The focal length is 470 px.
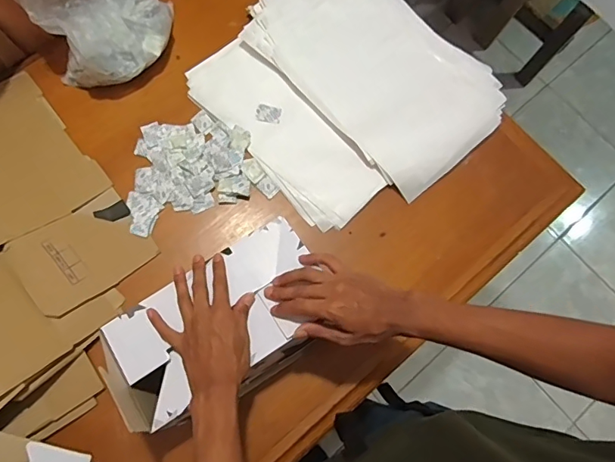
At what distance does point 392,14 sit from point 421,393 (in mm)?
1101

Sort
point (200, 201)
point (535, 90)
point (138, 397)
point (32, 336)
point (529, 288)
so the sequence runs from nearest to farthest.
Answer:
point (138, 397)
point (32, 336)
point (200, 201)
point (529, 288)
point (535, 90)

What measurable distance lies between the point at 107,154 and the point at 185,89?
17.2 cm

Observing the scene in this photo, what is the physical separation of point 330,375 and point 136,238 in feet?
1.40

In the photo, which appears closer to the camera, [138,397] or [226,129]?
[138,397]

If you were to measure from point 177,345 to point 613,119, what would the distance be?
6.113ft

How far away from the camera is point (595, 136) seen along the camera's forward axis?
1.77 metres

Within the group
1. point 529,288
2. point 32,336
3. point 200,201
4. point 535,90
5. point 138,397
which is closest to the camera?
point 138,397

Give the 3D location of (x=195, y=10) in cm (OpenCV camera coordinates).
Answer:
(-20.5, -40.2, 84.2)

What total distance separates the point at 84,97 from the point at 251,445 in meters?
0.62

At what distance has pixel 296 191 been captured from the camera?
29.88 inches

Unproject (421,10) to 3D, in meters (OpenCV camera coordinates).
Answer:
(0.452, -0.878, 1.916)

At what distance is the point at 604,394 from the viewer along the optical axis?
465 mm

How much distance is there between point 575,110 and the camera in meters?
1.77

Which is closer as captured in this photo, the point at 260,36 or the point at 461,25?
the point at 260,36

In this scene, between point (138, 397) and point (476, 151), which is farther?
point (476, 151)

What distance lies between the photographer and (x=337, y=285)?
0.55m

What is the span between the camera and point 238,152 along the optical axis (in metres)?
0.76

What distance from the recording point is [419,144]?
77.0 cm

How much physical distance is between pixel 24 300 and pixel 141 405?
240mm

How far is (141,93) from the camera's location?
0.79 metres

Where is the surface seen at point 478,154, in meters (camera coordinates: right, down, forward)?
(0.282, -0.127, 0.803)

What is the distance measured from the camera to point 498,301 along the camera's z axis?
1606 millimetres
